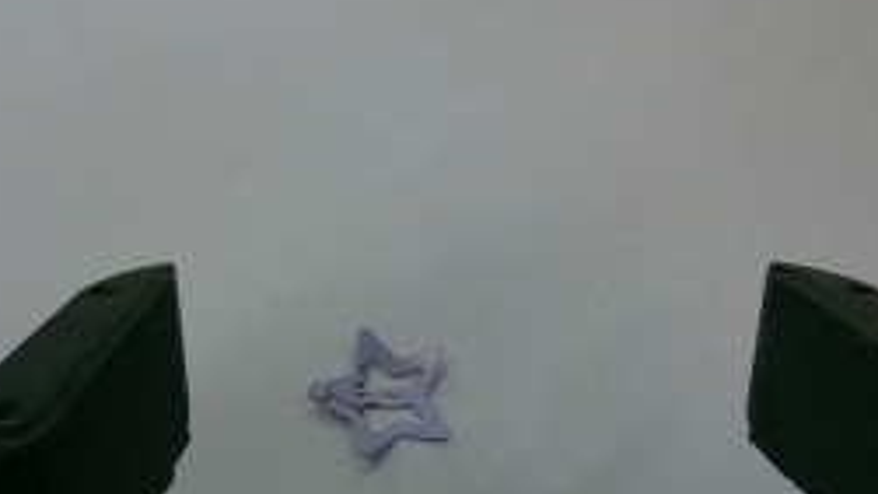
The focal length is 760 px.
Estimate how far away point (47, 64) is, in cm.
27.2
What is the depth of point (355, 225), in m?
0.205
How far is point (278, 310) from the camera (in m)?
0.190
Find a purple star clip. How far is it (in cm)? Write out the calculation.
Location: (341, 394)
Endpoints: (309, 395), (435, 385)
Size in the image = √((435 - 309)² + (395 - 385)²) = 126 px
Real size ≈ 2.8 cm
Depth = focal length × real size / size in the image = 760 × 2.8 / 126 = 16.9 cm
